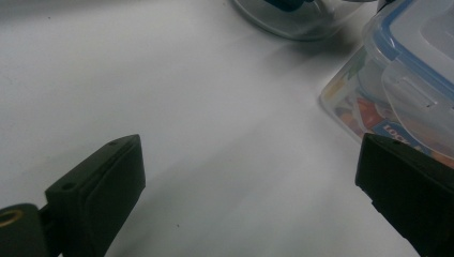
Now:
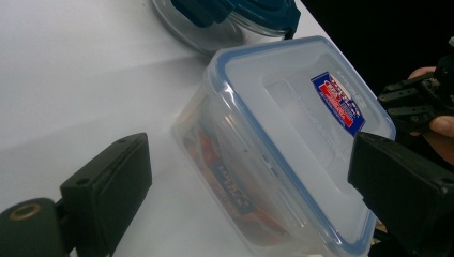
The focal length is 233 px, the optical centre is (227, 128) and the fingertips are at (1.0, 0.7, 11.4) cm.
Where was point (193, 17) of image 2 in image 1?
[279, 2]
